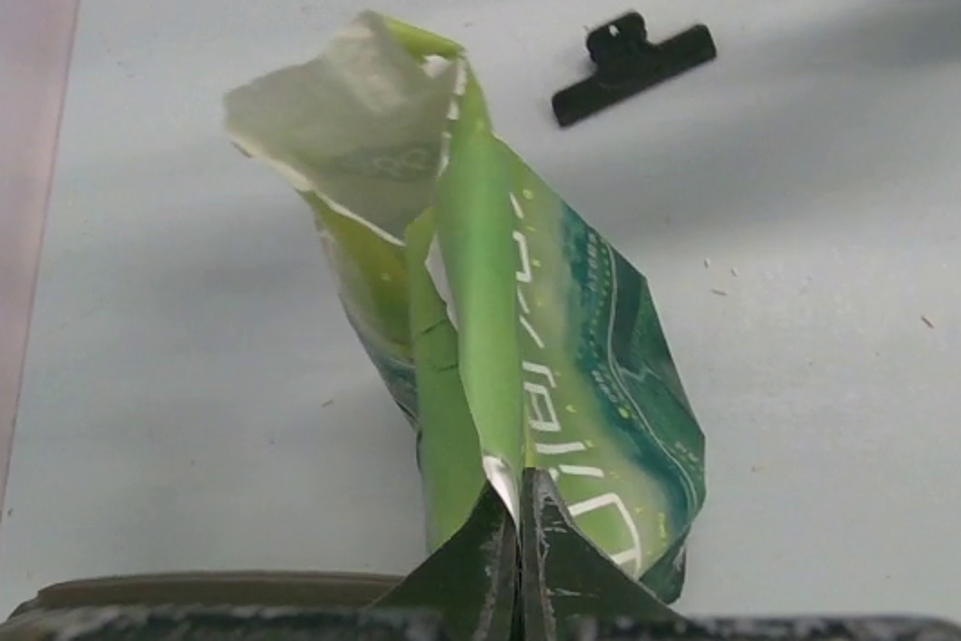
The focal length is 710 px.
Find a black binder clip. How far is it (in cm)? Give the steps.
Position in the image: (634, 64)
Edge pixels: (608, 22), (640, 91)
Span in pixels = √((640 - 608)² + (91 - 22)²) = 76 px
True span ≈ 4.5 cm
Distance = focal length × true span / span in pixels = 710 × 4.5 / 76 = 42.0 cm
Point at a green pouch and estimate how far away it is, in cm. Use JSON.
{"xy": [509, 330], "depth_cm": 13.9}
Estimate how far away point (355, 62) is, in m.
0.206
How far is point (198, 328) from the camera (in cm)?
49.5
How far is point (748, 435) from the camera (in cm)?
37.9
